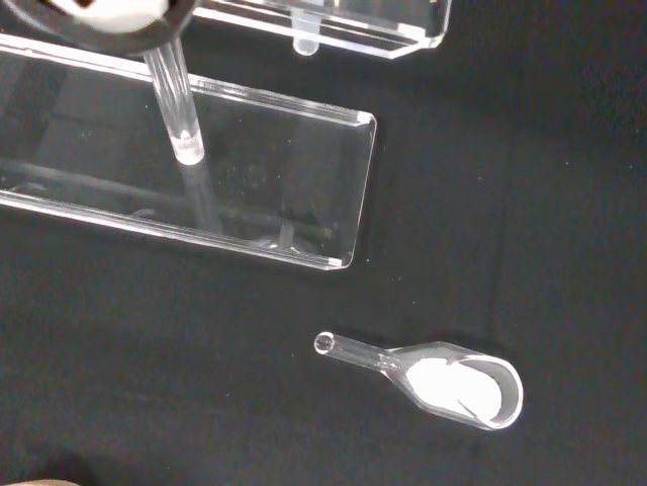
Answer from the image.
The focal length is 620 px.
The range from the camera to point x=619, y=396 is 0.329 metres.
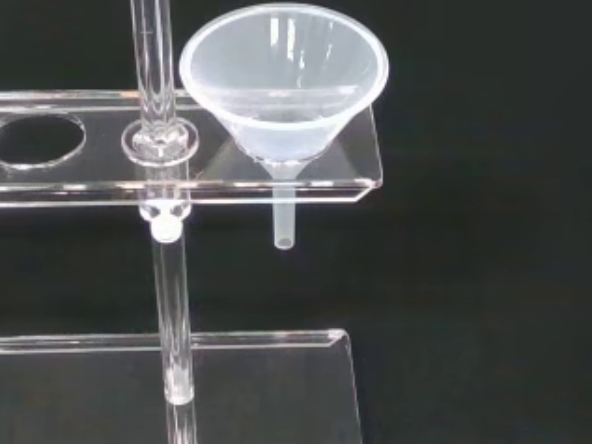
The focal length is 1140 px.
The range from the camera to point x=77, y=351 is 0.666 metres.
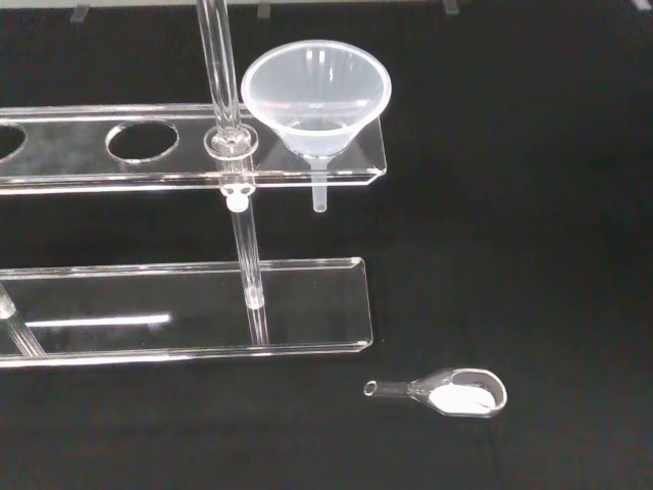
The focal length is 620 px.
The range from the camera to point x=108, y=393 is 0.488 metres.
